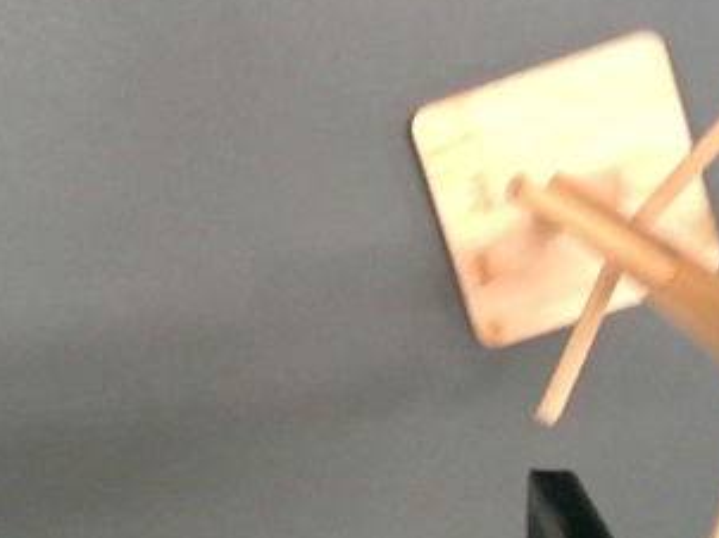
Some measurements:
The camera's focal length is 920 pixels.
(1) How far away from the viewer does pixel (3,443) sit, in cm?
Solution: Roughly 61.9 cm.
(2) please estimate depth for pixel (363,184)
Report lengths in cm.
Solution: Around 58.8 cm.
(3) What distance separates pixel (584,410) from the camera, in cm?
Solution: Close to 63.4 cm.
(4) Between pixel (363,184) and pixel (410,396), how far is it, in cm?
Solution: 14.6 cm or so.
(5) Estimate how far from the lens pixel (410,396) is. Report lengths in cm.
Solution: It's about 62.5 cm away.
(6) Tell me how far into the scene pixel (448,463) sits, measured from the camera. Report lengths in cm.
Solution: It's roughly 63.8 cm from the lens.
